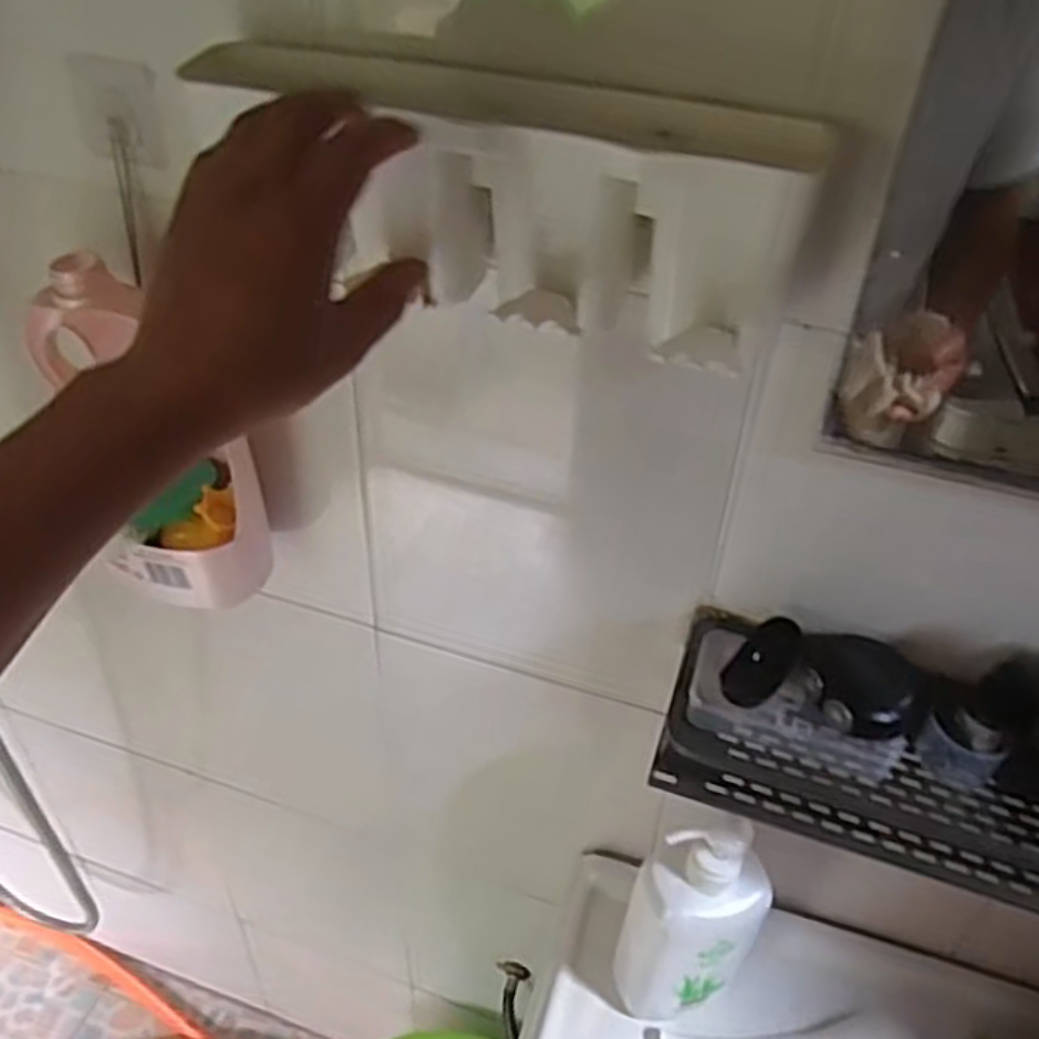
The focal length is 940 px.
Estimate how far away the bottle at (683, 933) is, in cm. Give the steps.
Edges: (738, 819), (642, 1020)
True size ≈ 15.8 cm
Size in the image = √((738 − 642)² + (1020 − 819)²) = 223 px
Distance = focal length × true size ÷ size in the image = 940 × 15.8 ÷ 223 = 66.6 cm
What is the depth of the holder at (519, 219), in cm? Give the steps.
Edges: (178, 76), (822, 182)
True size ≈ 31.7 cm
Size in the image = √((822 − 178)² + (182 − 76)²) = 653 px
Distance = focal length × true size ÷ size in the image = 940 × 31.7 ÷ 653 = 45.6 cm
